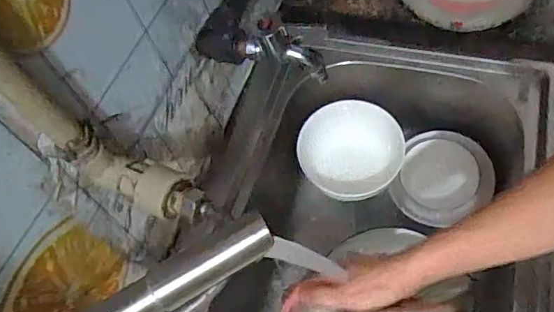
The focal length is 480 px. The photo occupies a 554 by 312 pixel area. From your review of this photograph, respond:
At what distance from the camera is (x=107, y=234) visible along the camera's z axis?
0.46m

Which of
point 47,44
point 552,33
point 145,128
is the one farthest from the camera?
point 552,33

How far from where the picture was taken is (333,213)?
0.72 m

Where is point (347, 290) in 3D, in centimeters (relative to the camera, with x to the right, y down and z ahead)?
(6.4, 12.2, 43.7)

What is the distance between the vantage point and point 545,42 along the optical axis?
607mm

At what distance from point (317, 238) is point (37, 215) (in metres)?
0.41

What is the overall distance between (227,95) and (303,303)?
0.28 metres

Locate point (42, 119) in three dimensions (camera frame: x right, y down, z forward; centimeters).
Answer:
(-15.2, -2.5, 34.7)

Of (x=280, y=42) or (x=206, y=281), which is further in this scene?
(x=280, y=42)

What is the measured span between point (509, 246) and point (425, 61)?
323 mm

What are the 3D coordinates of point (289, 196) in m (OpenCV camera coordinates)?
(0.021, 0.061, 0.735)

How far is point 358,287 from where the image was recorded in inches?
17.05

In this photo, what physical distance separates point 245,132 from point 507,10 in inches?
14.37

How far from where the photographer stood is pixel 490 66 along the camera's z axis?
0.60 meters

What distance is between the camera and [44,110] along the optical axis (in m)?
0.34

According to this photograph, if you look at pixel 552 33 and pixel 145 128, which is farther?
pixel 552 33

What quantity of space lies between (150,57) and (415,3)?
33.0cm

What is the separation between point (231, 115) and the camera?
2.039 feet

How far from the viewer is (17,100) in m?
0.33

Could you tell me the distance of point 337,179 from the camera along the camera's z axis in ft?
2.11

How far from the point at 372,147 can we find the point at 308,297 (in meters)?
0.25

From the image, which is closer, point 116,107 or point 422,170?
point 116,107

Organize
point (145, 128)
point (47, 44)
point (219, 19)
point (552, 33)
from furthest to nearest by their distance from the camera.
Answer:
1. point (552, 33)
2. point (219, 19)
3. point (145, 128)
4. point (47, 44)
